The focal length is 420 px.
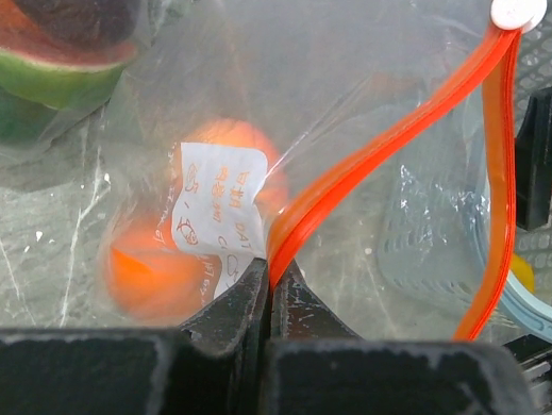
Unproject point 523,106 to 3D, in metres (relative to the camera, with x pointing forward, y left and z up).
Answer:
(0.422, -0.260, 0.105)

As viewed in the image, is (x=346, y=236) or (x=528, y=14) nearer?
(x=528, y=14)

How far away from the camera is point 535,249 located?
42.3 centimetres

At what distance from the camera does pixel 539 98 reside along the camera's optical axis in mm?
257

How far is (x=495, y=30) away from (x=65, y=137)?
323 millimetres

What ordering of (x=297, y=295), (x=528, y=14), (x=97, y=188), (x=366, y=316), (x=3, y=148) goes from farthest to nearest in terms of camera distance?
(x=366, y=316) > (x=97, y=188) > (x=3, y=148) > (x=528, y=14) > (x=297, y=295)

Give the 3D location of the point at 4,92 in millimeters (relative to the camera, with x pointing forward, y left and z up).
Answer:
(271, 173, 74)

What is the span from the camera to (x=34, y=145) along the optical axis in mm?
313

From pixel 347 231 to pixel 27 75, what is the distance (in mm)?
284

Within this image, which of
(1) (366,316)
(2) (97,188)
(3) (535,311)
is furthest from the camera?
(1) (366,316)

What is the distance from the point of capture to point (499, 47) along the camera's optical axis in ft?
0.483

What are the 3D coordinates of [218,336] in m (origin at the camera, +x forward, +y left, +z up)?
(0.076, 0.010, -0.023)

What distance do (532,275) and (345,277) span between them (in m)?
0.187

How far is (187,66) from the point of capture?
38.3cm

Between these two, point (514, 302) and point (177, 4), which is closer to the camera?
point (514, 302)

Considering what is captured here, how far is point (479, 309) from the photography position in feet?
0.654

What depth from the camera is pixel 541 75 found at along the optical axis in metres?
0.395

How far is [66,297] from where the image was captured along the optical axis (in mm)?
323

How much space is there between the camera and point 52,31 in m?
0.271

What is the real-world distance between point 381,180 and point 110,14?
267mm

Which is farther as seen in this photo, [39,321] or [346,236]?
[346,236]

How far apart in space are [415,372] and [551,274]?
0.440 m
